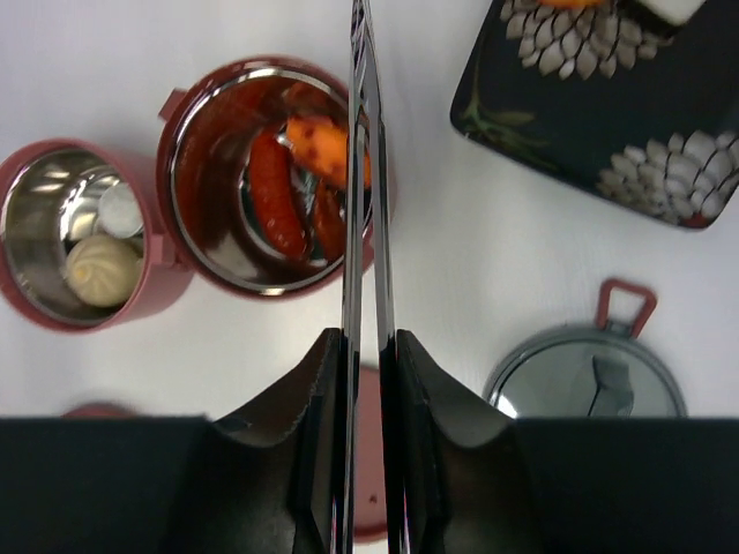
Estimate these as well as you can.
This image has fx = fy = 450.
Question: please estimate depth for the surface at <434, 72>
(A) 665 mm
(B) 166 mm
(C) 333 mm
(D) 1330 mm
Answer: C

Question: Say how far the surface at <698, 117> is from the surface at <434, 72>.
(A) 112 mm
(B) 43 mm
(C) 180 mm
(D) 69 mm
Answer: C

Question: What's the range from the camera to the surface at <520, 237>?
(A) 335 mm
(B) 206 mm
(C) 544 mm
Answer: A

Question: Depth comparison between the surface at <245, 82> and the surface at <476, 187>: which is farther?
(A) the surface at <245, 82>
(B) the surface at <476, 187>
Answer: B

